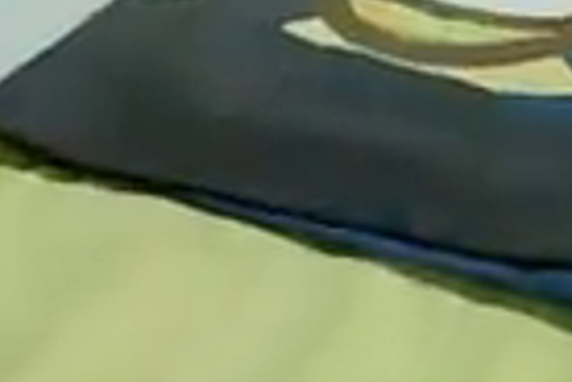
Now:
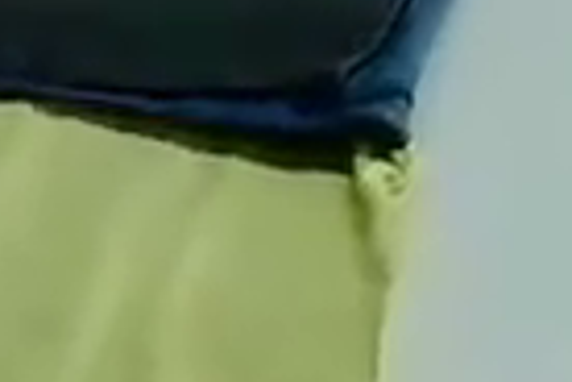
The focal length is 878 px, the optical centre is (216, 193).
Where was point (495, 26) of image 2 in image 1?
out of view
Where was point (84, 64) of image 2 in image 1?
[441, 222]
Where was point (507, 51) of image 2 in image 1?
out of view
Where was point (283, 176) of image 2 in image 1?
out of view
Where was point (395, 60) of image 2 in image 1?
out of view
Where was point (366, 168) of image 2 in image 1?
out of view
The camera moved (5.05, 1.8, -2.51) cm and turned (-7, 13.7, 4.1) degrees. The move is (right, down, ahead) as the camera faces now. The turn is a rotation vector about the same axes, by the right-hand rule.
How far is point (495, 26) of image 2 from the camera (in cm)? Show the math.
In image 1: out of view, so can't triangulate
Estimated depth ≈ 33.2 cm
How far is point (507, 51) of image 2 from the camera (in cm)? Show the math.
In image 1: out of view, so can't triangulate
Estimated depth ≈ 31.9 cm
